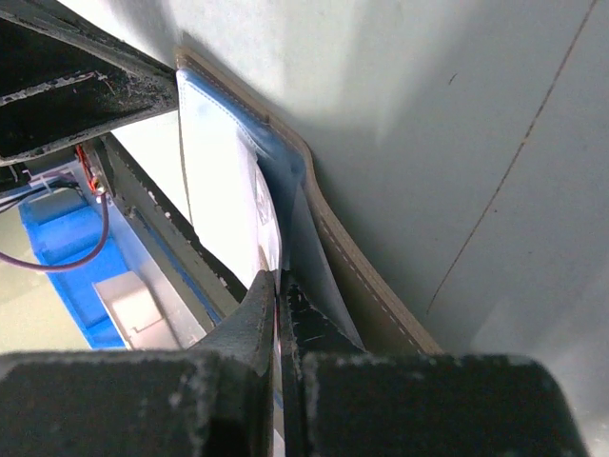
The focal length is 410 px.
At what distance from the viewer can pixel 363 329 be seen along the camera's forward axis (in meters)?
0.131

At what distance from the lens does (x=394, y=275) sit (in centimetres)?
11.6

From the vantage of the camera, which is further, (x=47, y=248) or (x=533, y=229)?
(x=47, y=248)

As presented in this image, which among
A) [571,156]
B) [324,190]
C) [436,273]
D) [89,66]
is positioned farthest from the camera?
[89,66]

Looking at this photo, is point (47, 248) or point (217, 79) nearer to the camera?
point (217, 79)

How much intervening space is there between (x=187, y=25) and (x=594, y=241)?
141mm

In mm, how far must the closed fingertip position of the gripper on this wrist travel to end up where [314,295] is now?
19

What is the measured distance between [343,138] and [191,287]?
0.249m

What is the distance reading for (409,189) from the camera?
0.097m

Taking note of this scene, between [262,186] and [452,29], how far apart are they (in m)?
0.076

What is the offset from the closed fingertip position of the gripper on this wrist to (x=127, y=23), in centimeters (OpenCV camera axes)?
(-7.6, -11.7, 4.2)

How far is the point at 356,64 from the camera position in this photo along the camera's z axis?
93 millimetres

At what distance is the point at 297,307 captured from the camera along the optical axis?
0.342 feet

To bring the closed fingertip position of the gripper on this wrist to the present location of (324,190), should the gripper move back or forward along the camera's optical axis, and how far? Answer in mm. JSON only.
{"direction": "back", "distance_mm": 24}

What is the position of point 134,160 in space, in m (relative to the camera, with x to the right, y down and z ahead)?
(-0.136, -0.054, 0.319)

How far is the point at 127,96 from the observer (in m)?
0.162

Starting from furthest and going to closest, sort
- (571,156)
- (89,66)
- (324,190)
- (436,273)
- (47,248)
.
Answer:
1. (47,248)
2. (89,66)
3. (324,190)
4. (436,273)
5. (571,156)

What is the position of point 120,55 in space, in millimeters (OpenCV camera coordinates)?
(-72, -67, 154)

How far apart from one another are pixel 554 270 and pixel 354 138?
0.052 m

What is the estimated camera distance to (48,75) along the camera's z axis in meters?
0.154

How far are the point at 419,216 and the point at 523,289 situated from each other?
2.7 centimetres

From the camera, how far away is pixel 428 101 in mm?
83

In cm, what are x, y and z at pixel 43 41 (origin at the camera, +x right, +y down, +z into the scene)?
(-9.9, -7.1, 14.8)

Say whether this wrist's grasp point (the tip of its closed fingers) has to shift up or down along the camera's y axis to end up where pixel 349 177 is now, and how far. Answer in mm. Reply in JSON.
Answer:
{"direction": "up", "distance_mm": 32}

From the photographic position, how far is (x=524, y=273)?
0.272 ft

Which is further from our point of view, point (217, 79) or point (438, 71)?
point (217, 79)

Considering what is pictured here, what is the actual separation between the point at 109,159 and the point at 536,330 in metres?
0.383
